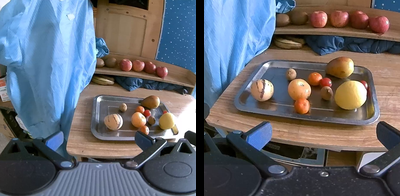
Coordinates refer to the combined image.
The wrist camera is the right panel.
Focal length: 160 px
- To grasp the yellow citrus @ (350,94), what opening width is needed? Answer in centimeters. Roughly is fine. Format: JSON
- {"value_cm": 6}
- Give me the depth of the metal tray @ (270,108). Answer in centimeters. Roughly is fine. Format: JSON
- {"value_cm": 32}
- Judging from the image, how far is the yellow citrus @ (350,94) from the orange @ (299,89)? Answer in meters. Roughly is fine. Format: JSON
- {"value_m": 0.10}
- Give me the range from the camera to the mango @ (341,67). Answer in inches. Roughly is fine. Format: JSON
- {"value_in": 15}
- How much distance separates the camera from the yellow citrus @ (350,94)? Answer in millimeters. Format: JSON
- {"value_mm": 298}
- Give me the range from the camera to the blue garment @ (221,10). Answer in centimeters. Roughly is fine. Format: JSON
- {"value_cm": 32}
